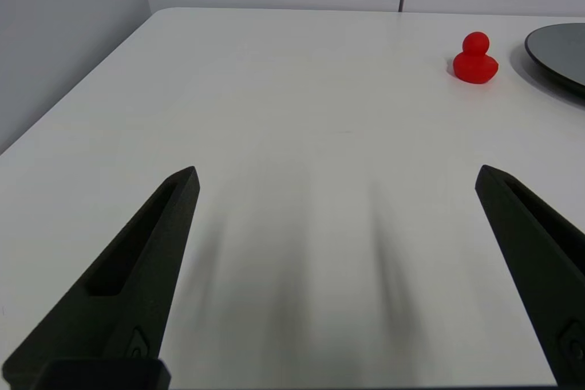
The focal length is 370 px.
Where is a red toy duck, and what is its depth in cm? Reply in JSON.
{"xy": [475, 65], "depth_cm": 38.1}
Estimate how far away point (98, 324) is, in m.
0.067
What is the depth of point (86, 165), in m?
0.285
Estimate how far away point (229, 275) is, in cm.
21.2
